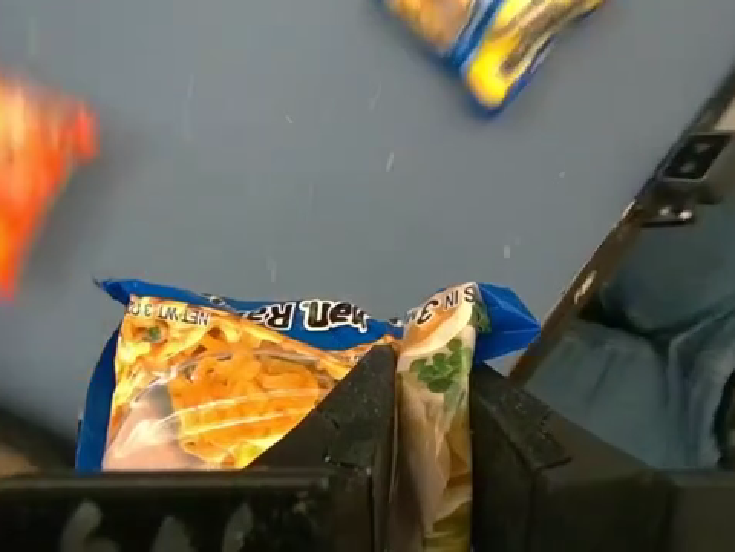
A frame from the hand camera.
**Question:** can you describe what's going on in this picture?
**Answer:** a black gripper is pinching a shiny food packet over a grey surface. another packet lies at the top and a blurry orange-red item sits at the left edge. some blue denim-like fabric shows past the surface's edge on the right.

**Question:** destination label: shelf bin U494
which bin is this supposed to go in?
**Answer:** bin U494

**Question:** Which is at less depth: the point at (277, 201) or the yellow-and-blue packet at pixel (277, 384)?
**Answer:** The nearer one is the yellow-and-blue packet at pixel (277, 384).

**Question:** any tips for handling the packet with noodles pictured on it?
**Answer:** grip it gently and lift it slowly so the wrapper doesn't tear and what's inside doesn't get crushed.

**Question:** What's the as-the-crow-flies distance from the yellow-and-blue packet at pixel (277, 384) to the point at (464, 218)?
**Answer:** Best guess: 27.4 cm.

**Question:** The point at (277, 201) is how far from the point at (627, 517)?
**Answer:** Close to 31.1 cm.

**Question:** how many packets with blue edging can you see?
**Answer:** there are two packets with blue on them.

